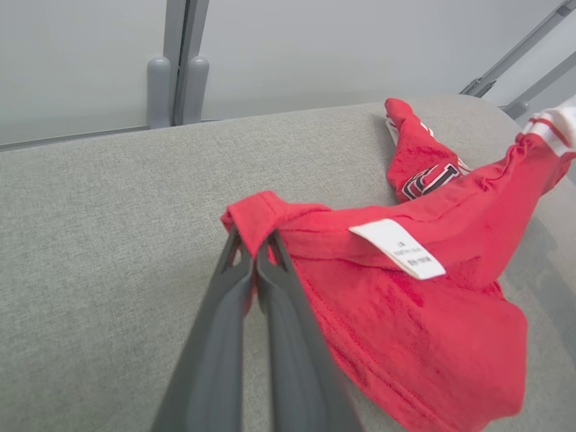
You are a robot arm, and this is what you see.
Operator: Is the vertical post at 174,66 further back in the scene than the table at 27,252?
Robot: Yes
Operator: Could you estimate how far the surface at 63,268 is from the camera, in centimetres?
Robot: It's 17.5cm away.
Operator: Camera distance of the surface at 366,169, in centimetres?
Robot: Roughly 32.5cm.
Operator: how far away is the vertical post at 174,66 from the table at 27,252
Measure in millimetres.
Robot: Approximately 447mm.
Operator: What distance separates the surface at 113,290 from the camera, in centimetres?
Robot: About 17.9cm.
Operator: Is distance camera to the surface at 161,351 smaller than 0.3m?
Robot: Yes
